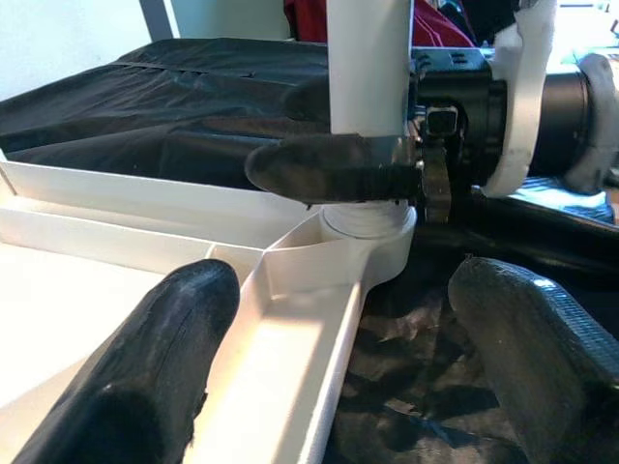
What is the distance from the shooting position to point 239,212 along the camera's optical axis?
220 millimetres

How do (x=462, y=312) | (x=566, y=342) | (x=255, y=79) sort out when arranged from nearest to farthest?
1. (x=566, y=342)
2. (x=462, y=312)
3. (x=255, y=79)

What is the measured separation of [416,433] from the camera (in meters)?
0.14

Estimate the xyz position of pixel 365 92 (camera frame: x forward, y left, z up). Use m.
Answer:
(0.149, -0.020, 0.054)

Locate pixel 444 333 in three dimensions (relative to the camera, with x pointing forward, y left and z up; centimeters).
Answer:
(16.9, -5.7, -4.3)

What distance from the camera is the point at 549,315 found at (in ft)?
0.22

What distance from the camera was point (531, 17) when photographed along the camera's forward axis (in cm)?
11.9

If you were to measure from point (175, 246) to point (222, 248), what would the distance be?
0.093 ft

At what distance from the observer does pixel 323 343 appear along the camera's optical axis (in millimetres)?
163

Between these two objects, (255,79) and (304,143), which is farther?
(255,79)

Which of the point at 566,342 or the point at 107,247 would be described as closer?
the point at 566,342

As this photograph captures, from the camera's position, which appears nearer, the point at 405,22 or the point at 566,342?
the point at 566,342

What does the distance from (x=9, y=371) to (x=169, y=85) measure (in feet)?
1.23

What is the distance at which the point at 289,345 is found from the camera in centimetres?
16.4

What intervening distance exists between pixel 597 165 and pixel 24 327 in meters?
0.26

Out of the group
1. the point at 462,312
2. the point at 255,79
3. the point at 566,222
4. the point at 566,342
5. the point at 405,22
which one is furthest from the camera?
the point at 255,79

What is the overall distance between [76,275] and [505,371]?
0.21 metres

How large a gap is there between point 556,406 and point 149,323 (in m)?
0.07

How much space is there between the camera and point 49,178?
255mm

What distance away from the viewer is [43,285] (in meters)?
0.21

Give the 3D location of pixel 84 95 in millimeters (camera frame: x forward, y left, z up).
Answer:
(439, 260, 158)

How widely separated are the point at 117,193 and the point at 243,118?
0.15 meters

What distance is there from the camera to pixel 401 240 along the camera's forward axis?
18.4 cm
